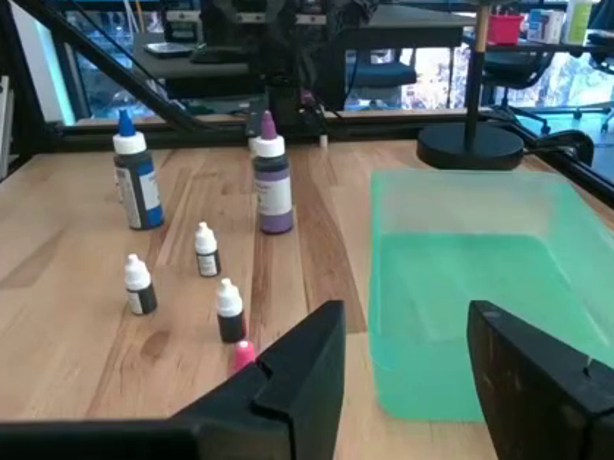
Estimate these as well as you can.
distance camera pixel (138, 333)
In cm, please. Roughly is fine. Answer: ~37 cm
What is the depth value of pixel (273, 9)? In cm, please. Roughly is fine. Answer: ~51 cm
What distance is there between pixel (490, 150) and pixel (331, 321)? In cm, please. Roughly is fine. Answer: ~61 cm
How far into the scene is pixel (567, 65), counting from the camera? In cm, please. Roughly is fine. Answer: ~332 cm
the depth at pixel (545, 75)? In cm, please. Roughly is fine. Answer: ~335 cm
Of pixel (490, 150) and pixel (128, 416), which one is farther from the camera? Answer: pixel (490, 150)
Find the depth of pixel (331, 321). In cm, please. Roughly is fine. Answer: ~9 cm
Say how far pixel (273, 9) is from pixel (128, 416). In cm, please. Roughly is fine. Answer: ~41 cm
